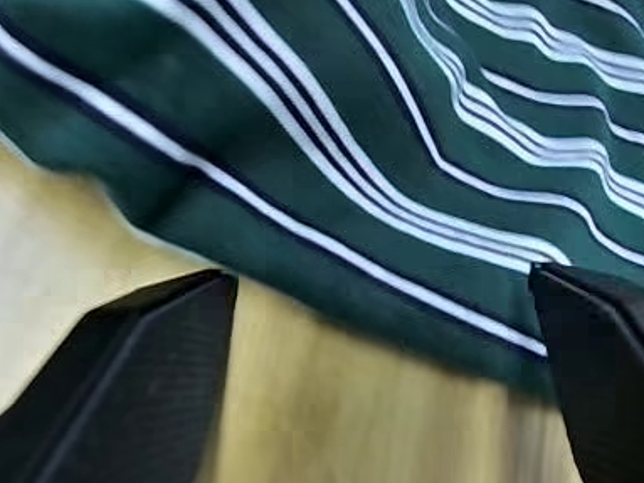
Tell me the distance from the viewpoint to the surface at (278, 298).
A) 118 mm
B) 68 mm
A

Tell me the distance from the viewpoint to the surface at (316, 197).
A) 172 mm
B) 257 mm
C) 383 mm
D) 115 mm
D

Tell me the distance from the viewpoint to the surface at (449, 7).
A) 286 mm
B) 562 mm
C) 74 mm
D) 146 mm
D

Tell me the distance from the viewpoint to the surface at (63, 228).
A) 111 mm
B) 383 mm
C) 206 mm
A

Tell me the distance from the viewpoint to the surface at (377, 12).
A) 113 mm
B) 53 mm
A

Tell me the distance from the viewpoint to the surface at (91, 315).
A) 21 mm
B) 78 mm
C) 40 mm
B

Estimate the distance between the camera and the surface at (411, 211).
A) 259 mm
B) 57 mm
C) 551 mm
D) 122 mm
D

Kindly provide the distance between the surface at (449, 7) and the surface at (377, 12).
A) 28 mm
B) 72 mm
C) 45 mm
C

